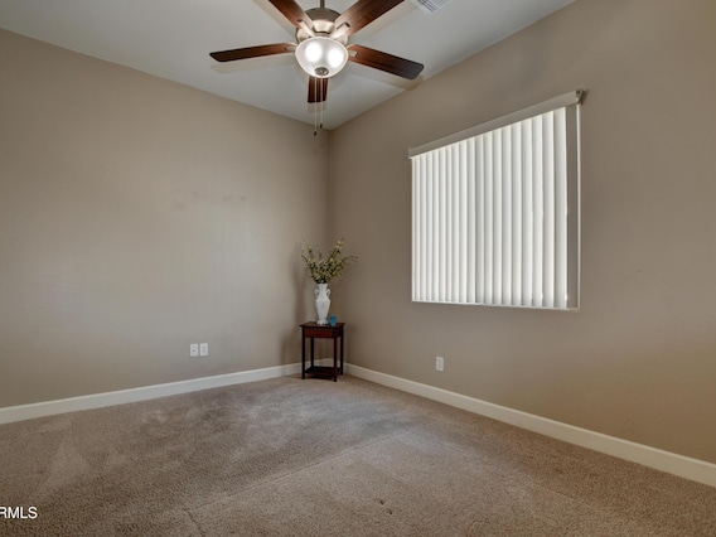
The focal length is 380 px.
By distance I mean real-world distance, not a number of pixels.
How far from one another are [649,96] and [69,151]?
164 inches

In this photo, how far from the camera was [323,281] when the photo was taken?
422cm

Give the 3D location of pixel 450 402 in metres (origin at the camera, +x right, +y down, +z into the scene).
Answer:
(0.79, 1.15, 3.25)

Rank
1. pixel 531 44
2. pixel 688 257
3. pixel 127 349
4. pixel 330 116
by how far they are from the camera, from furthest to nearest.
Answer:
pixel 330 116, pixel 127 349, pixel 531 44, pixel 688 257

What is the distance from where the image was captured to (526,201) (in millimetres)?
2771

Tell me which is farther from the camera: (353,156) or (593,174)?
(353,156)

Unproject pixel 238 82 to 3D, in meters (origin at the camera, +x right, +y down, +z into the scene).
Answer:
(-1.14, -1.78, 3.59)

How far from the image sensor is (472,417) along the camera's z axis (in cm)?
295

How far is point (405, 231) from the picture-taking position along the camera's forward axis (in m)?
3.76

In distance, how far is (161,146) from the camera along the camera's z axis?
11.6 ft

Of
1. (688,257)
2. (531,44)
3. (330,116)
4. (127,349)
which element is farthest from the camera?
(330,116)

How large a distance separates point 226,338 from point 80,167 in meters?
2.00

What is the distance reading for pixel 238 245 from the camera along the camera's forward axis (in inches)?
158

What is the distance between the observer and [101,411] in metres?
3.04

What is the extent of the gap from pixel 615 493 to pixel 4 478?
3.18 metres

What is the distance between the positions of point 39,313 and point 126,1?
239 centimetres

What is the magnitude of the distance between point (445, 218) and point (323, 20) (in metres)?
1.85

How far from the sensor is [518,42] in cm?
283

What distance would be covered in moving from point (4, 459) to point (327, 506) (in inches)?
78.5

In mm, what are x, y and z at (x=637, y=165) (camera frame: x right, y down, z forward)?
(1652, -608, 2263)

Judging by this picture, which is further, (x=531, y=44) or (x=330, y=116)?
(x=330, y=116)

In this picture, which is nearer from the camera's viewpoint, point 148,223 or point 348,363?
point 148,223

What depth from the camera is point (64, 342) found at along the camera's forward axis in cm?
302
